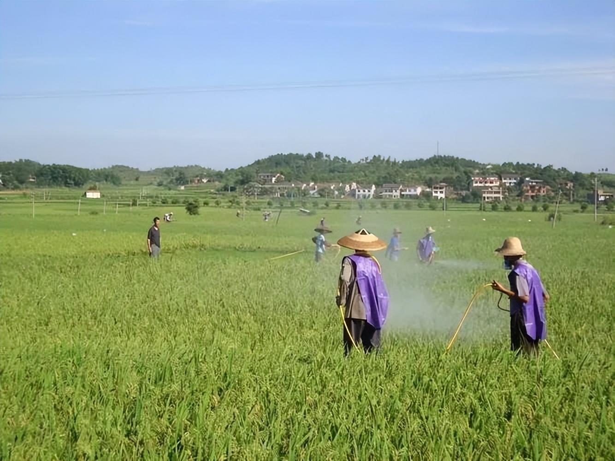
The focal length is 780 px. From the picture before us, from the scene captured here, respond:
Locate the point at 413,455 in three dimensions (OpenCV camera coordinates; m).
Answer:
(0.66, 1.39, 4.84)

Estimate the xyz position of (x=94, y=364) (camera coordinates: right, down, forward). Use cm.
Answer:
(-181, 114, 664)

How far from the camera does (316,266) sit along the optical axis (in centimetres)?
1892

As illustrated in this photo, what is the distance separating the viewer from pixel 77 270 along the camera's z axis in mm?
17359

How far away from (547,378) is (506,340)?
250 centimetres

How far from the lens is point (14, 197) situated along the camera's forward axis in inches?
1446

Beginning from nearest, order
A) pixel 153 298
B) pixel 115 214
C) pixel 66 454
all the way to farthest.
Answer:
pixel 66 454 → pixel 153 298 → pixel 115 214

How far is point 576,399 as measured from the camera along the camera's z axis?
602 cm

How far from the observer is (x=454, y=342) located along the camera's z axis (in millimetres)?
8758

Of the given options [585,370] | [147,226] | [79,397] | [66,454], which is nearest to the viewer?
[66,454]

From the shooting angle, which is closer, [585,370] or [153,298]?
[585,370]

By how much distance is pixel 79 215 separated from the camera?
46.0 metres

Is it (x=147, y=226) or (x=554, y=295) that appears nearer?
(x=554, y=295)

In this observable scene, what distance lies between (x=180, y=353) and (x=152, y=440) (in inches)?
96.4

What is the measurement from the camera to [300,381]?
623 cm

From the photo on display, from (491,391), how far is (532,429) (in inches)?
24.7

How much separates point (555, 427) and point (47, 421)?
342cm

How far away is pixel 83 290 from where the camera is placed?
13156mm

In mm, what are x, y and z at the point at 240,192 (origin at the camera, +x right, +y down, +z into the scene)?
(-5620, -3148, 65562)

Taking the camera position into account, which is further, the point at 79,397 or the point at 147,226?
the point at 147,226

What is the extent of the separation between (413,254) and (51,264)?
1123cm

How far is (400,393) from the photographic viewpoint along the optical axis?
5980 mm

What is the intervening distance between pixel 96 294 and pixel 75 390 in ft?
22.9
